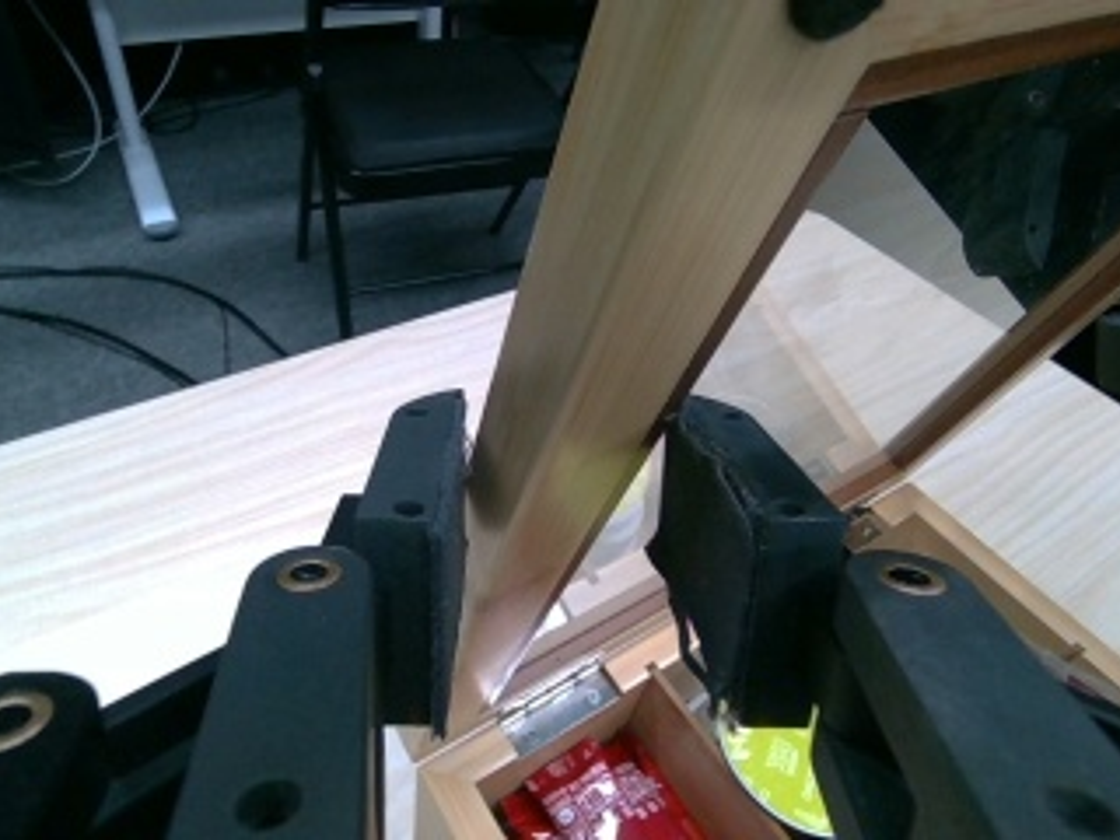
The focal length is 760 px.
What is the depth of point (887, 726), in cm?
6.2
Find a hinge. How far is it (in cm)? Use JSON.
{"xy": [582, 691], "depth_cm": 23.7}
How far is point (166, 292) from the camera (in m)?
1.461
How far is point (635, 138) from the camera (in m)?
0.064
